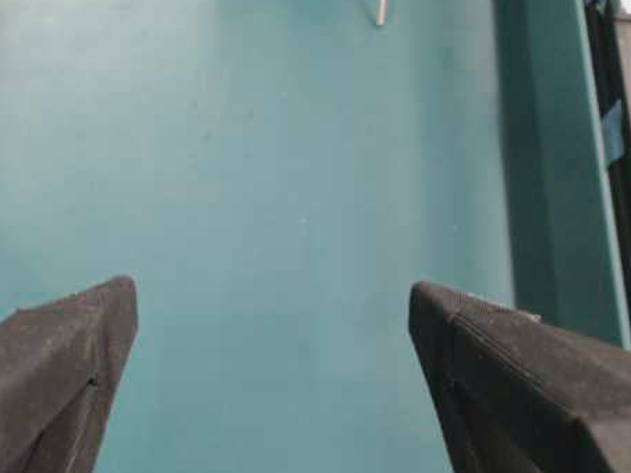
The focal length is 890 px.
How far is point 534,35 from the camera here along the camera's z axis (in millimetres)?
333

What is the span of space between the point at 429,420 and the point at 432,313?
0.116 m

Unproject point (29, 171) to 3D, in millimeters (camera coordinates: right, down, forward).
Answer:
(-92, -21, 280)

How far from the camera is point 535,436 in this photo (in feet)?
0.339

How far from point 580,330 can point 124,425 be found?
0.457 feet

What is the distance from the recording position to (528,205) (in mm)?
296

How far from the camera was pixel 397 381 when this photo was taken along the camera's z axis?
260 mm

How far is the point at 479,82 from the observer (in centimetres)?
31.9

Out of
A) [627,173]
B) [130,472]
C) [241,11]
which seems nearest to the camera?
[130,472]

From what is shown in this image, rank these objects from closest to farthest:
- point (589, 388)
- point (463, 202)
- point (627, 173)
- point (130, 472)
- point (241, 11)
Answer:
point (589, 388) < point (130, 472) < point (627, 173) < point (463, 202) < point (241, 11)

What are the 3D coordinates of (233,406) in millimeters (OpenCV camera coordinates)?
(-23, 49, 251)

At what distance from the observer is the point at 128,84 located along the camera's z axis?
0.302 meters

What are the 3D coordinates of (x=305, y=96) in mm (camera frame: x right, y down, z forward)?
(-3, -48, 308)

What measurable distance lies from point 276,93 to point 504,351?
0.665 ft

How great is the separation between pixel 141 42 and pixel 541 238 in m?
0.152

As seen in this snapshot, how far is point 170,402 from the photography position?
249 millimetres

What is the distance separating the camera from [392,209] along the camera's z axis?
289 mm

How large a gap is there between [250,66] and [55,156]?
0.075 metres

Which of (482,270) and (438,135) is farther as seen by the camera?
(438,135)

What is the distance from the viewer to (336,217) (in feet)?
0.936

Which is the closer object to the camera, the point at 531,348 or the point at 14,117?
the point at 531,348

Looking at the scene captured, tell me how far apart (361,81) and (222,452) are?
0.461 ft

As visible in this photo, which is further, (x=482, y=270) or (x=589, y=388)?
(x=482, y=270)
